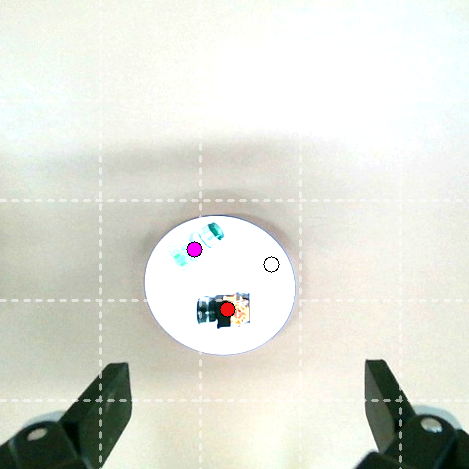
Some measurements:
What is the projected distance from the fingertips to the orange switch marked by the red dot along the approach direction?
~12.5in
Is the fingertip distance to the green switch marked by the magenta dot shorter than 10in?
no
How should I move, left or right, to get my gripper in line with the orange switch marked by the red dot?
left
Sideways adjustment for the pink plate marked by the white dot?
0.5in right
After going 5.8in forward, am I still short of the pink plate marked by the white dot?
yes
